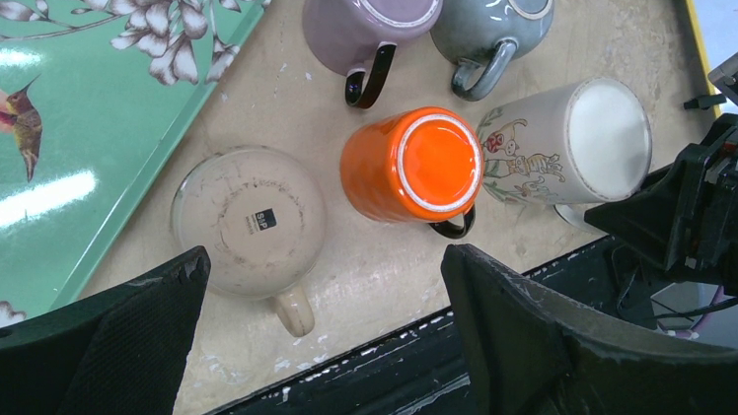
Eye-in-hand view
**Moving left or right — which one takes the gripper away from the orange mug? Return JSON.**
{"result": "left"}

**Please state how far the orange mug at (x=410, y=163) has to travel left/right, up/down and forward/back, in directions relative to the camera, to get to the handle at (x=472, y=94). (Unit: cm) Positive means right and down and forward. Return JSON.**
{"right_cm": 6.2, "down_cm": -6.3, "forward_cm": 7.5}

